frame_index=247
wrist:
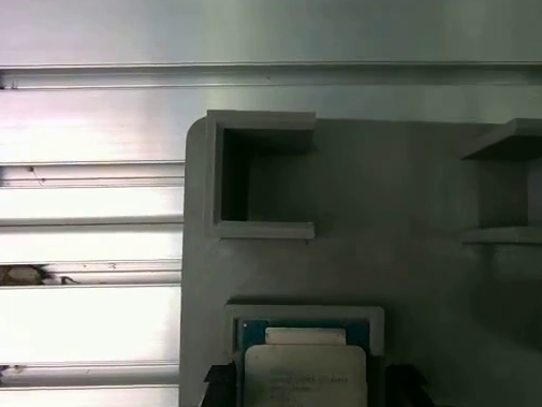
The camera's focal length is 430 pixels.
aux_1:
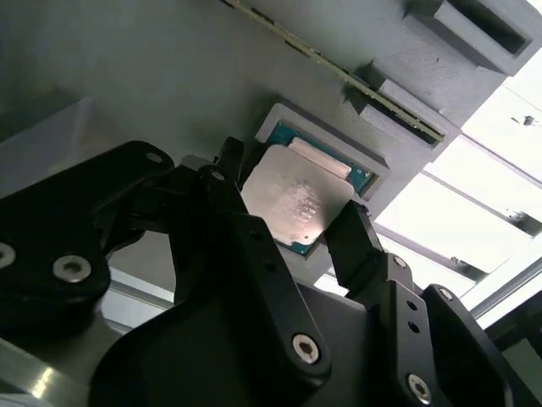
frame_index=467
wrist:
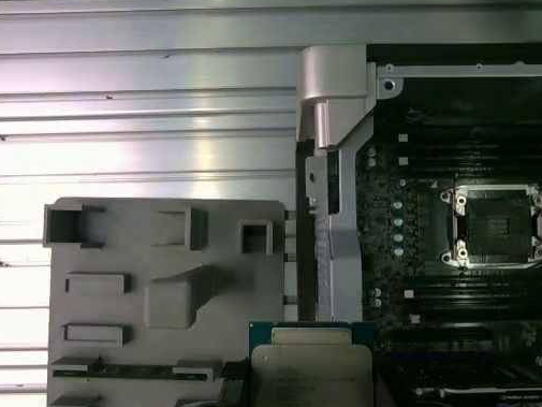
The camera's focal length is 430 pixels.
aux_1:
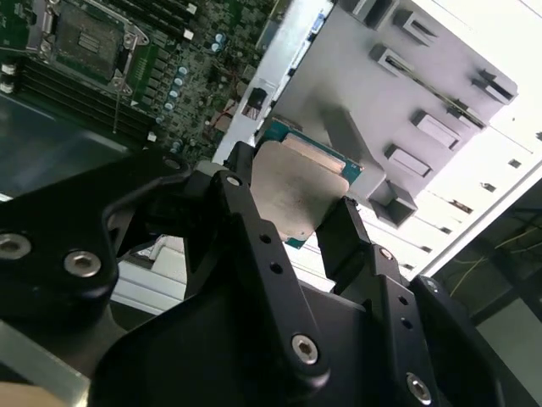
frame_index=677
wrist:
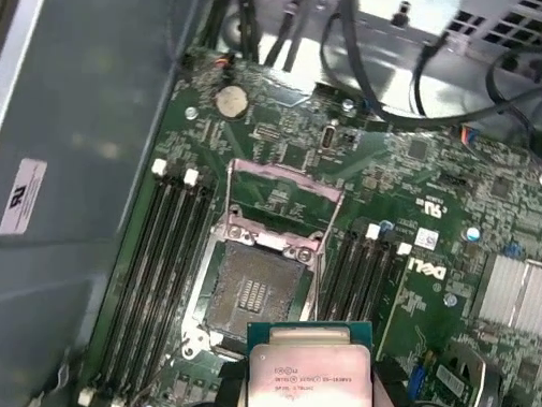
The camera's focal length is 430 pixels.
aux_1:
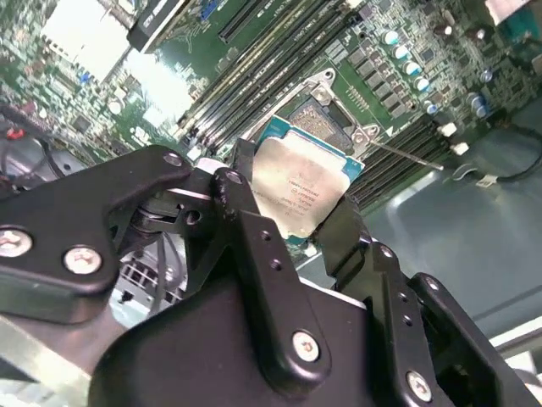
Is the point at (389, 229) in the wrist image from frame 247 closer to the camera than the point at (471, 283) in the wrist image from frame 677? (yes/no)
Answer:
Yes.
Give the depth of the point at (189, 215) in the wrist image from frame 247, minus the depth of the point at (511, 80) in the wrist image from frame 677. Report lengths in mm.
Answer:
-120
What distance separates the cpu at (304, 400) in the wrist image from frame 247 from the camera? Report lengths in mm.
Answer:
146
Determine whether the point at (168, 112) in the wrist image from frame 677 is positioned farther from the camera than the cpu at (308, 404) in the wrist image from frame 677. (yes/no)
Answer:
Yes.
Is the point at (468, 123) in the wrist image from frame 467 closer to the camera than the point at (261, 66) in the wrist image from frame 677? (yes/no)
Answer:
No.
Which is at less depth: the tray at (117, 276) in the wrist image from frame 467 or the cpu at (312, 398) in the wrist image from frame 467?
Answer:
cpu
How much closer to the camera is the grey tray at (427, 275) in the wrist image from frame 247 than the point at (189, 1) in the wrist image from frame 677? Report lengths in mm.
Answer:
105
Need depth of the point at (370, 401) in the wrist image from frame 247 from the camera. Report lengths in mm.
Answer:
147
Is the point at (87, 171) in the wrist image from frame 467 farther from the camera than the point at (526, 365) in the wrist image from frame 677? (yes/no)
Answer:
Yes.
